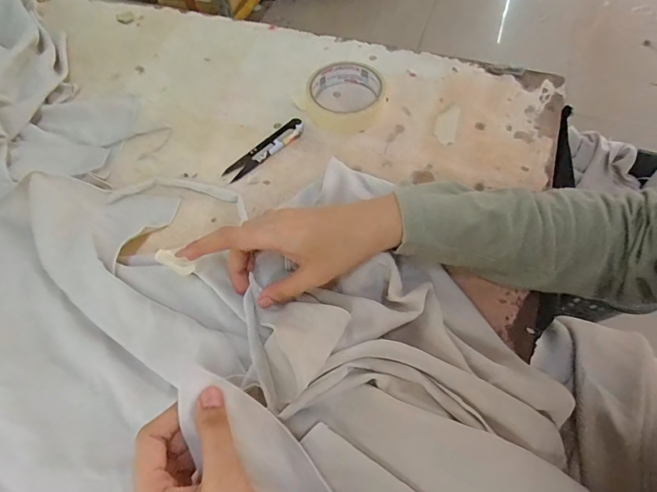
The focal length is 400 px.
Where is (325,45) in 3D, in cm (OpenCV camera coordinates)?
(-0.3, -25.9, 51.4)

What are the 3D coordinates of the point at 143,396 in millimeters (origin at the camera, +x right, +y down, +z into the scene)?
(-141, 115, 304)

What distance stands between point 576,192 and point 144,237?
38.6cm

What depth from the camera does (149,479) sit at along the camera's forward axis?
214 millimetres

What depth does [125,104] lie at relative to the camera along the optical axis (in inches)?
18.82

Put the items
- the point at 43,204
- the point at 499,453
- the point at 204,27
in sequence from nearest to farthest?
the point at 499,453
the point at 43,204
the point at 204,27

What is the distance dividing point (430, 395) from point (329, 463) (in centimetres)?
8.3

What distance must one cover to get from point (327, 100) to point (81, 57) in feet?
1.080

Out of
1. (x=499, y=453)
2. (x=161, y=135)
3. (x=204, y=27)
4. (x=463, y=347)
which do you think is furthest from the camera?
(x=204, y=27)

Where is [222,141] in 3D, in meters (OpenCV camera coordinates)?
(-0.118, -0.116, 0.444)

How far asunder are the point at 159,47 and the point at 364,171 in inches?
13.48

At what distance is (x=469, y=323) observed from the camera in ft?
1.062

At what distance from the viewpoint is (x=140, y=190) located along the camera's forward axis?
411mm

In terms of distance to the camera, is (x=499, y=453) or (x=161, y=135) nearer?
(x=499, y=453)

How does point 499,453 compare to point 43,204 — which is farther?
point 43,204

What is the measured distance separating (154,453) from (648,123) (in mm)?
1895

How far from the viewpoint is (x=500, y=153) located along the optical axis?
0.417 metres

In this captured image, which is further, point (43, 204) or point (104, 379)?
point (43, 204)

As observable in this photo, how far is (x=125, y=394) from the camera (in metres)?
0.305

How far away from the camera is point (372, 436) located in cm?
27.5

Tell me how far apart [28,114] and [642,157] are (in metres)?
1.139

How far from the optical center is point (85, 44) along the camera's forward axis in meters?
0.530

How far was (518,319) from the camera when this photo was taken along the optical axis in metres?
0.334
